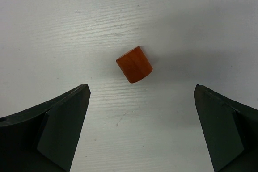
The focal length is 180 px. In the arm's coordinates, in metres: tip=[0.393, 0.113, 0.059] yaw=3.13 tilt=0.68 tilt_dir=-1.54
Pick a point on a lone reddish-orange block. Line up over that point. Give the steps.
Lone reddish-orange block: pixel (134, 65)
Going straight down, the gripper lands at: (142, 79)
Gap right in the image ≈ -0.008 m
Gap up in the image ≈ 0.015 m
Image right, in the arm's axes = (cos(yaw), sin(yaw)) = (cos(3.13), sin(3.13)) = (-1.000, 0.012)
Image up, in the arm's axes = (-sin(yaw), cos(yaw)) = (-0.012, -1.000)
Move = gap right · image right + gap up · image up = -0.008 · (-1.000, 0.012) + 0.015 · (-0.012, -1.000) = (0.008, -0.015) m
New position = tip + move = (0.393, 0.113) + (0.008, -0.015) = (0.401, 0.098) m
Length of the move = √(0.008² + (-0.015)²) = 0.017 m
Lined up to begin with (within 0.02 m)? 0.017 < 0.02, so yes
